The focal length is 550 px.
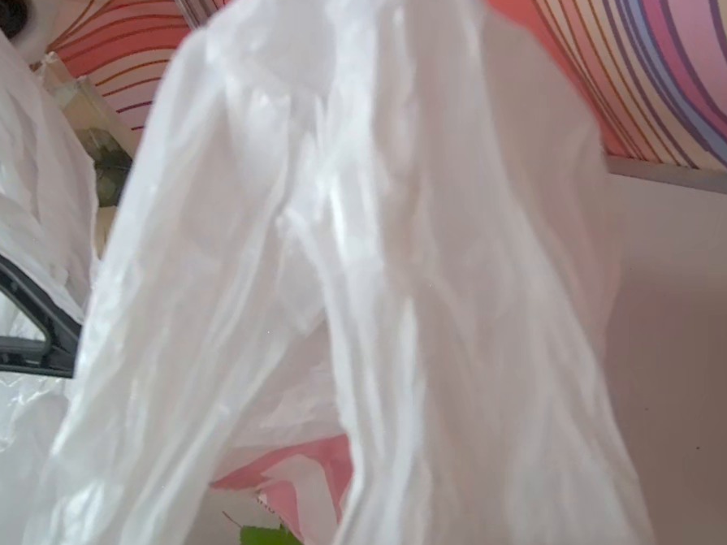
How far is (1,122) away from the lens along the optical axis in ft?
0.465

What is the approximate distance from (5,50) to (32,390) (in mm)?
106

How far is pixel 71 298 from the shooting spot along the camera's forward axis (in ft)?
0.526

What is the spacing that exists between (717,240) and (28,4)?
0.433 m

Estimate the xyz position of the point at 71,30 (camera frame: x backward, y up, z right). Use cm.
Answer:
(-65.9, 28.5, -36.9)

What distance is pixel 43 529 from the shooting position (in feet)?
0.231

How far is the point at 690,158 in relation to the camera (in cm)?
47.6

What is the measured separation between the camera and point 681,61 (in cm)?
43.1

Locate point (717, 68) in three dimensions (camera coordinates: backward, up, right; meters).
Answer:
(-0.419, 0.137, 0.251)

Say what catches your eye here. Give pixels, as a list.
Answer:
- loop handle (349,176)

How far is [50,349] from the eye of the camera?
16.9 centimetres

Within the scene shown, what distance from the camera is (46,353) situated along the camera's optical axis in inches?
6.69

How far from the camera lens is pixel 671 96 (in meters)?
0.453
